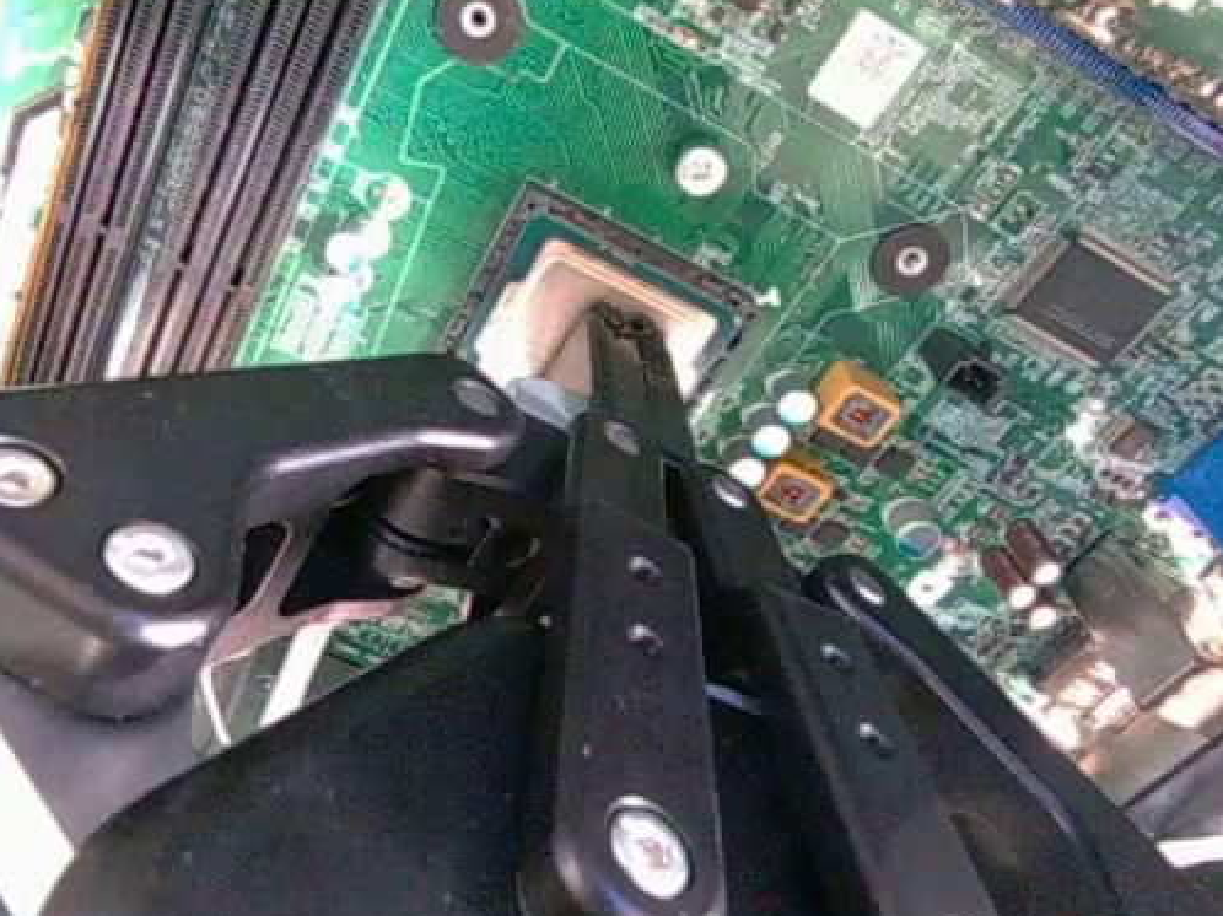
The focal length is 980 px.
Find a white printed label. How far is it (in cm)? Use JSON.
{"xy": [875, 57], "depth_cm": 13.4}
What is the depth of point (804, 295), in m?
0.15
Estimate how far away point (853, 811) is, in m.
0.07
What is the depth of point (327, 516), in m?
0.10
